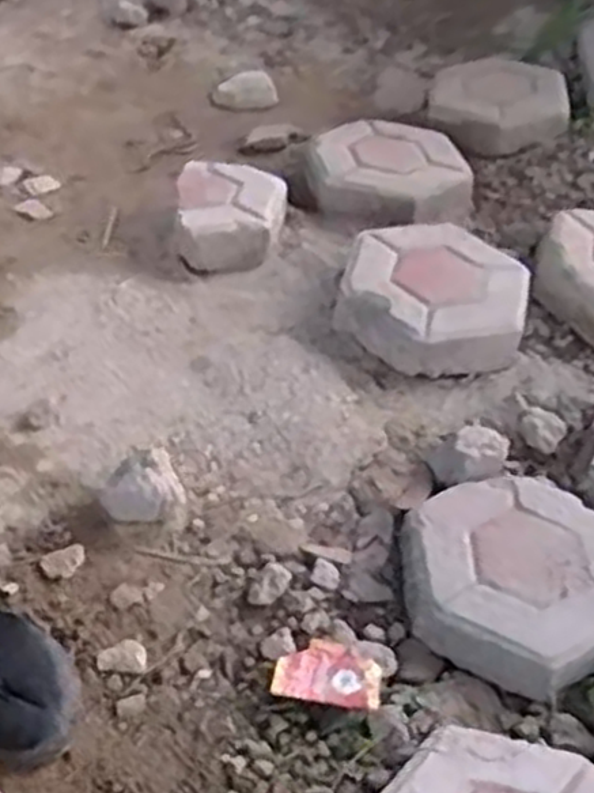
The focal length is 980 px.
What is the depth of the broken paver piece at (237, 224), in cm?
117.3
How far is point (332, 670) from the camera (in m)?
0.78
